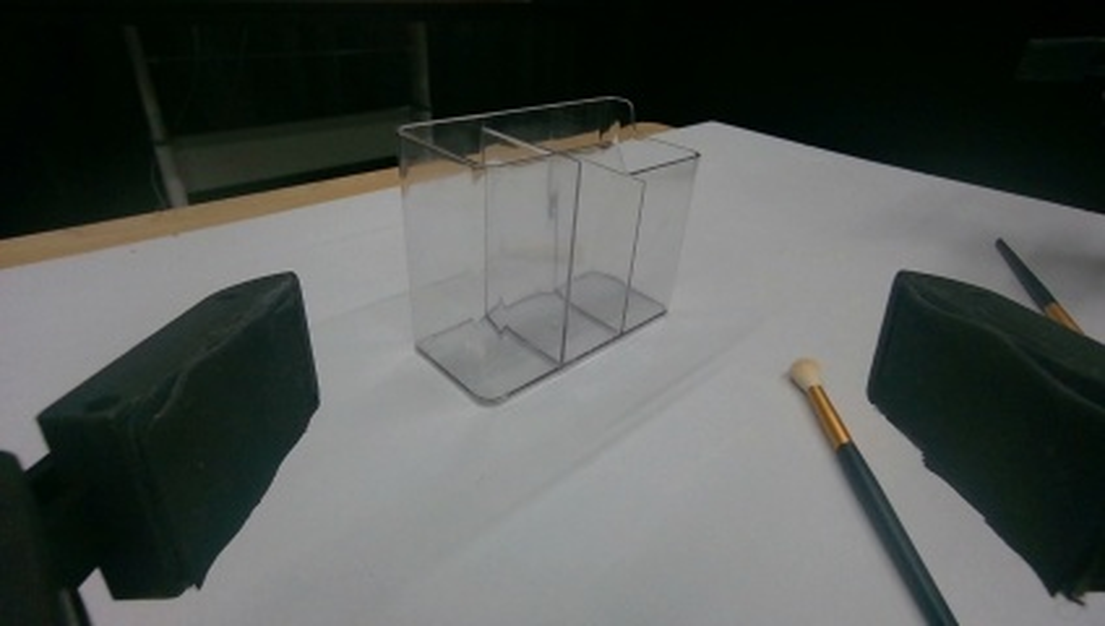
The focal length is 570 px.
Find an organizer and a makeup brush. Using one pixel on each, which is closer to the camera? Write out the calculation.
Organizer: pixel (545, 196), depth ≈ 20.4 cm
Makeup brush: pixel (803, 371), depth ≈ 25.5 cm
Compare the depths: 20.4 < 25.5
Closer: organizer
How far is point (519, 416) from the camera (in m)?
0.232
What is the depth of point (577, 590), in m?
0.167
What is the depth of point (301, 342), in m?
0.075
